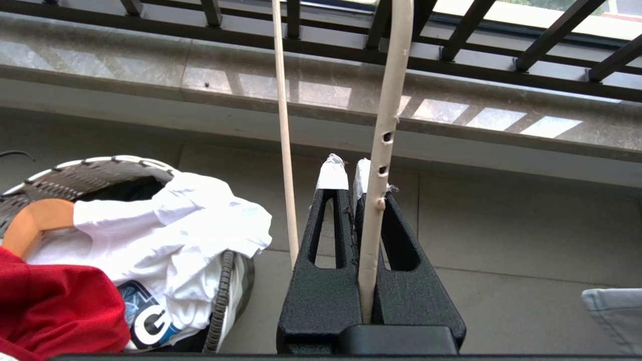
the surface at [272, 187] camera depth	0.780 m.
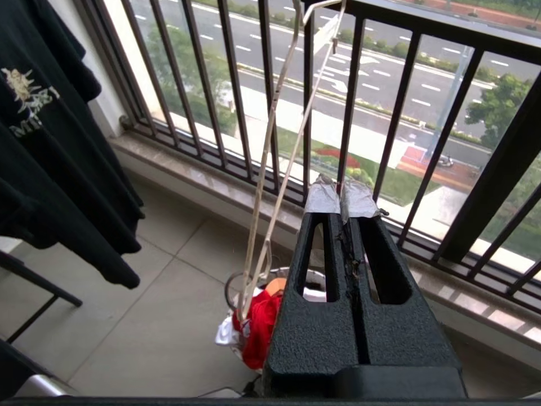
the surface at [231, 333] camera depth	1.103 m.
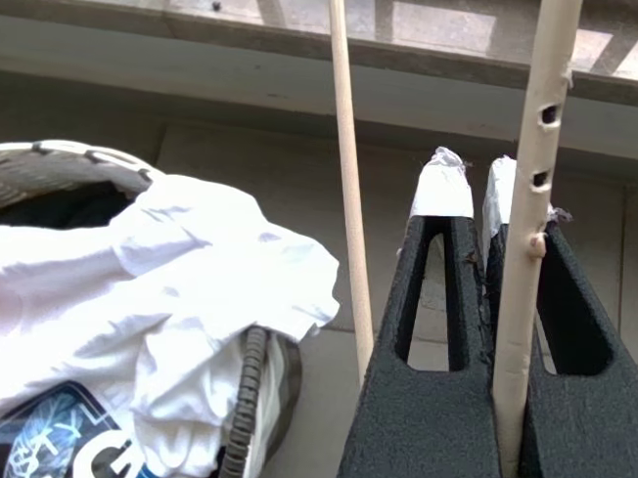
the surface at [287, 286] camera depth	0.423 m.
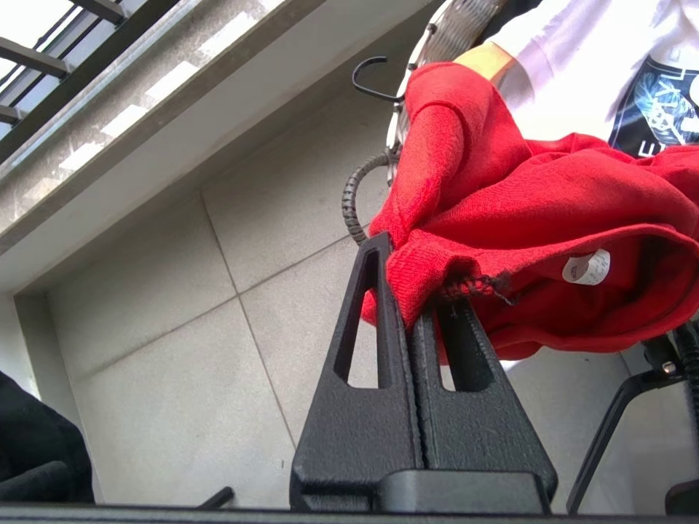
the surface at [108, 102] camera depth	0.719 m.
